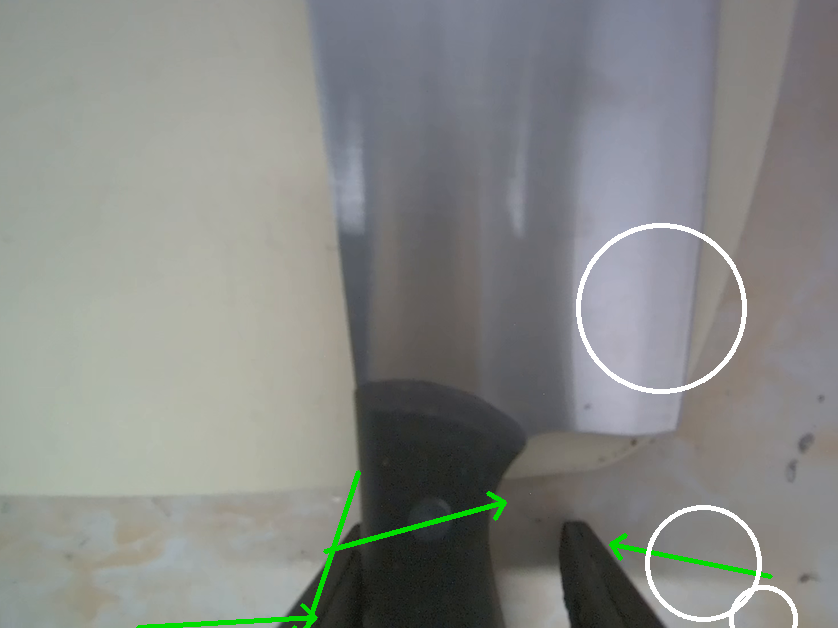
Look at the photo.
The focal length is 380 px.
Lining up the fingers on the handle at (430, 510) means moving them 0.01 m to the left and 0.02 m up.
